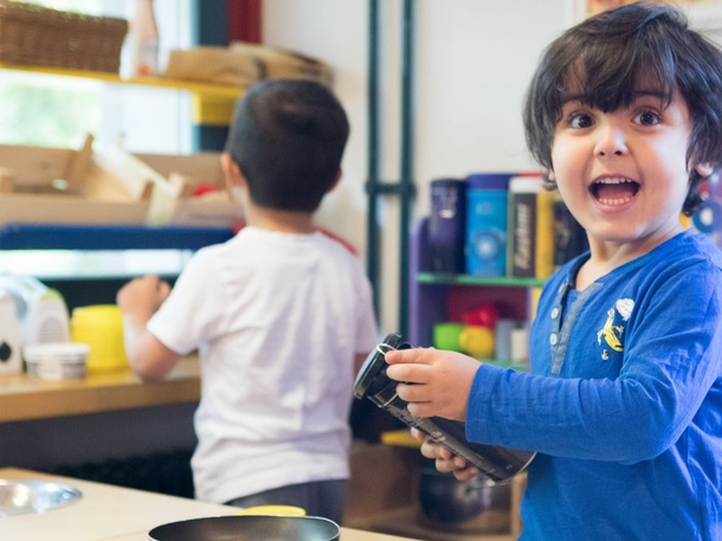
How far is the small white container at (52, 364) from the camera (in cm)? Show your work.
Opposite edges: (24, 361), (87, 361)
Actual size ≈ 12.7 cm
Size in the image = 87 − 24 = 63 px
Focal length ≈ 1270 px
Depth = focal length × actual size ÷ size in the image = 1270 × 12.7 ÷ 63 = 256.0 cm
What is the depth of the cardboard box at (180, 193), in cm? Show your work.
Opposite edges: (100, 151), (243, 218)
Actual size ≈ 37.5 cm
Size in the image = √((243 − 100)² + (218 − 151)²) = 158 px
Depth = focal length × actual size ÷ size in the image = 1270 × 37.5 ÷ 158 = 301.4 cm
